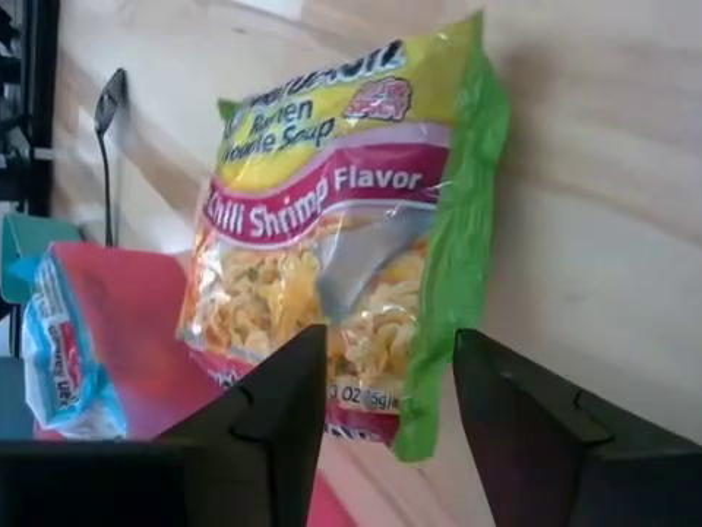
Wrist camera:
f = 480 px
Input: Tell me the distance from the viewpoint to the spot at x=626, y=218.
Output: Roughly 4.8 inches from the viewpoint.
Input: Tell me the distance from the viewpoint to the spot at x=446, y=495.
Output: Roughly 6.6 inches from the viewpoint.
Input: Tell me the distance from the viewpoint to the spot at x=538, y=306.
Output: Roughly 5.5 inches from the viewpoint.
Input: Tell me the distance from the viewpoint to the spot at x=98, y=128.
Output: Roughly 16.2 inches from the viewpoint.
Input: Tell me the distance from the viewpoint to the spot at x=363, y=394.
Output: Roughly 4.9 inches from the viewpoint.
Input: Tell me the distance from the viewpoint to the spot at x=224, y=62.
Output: Roughly 10.5 inches from the viewpoint.
